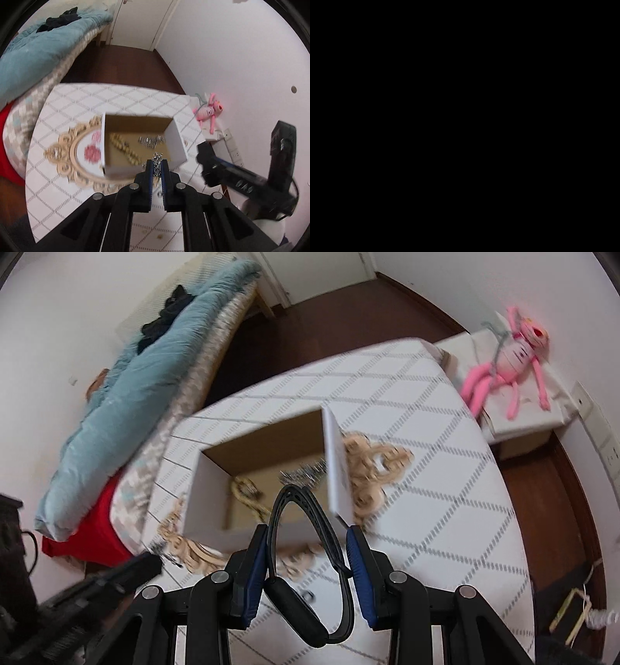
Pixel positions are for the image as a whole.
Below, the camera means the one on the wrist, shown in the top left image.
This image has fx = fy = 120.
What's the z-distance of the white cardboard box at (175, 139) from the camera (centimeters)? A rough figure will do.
29 cm.

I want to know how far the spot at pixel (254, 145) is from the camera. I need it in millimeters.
587 mm.

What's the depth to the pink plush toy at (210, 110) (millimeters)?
830 mm.

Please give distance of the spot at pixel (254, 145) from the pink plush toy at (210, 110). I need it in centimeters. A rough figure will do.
42 cm.

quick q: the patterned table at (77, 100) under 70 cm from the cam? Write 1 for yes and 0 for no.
1

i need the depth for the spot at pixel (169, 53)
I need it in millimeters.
1495 mm.

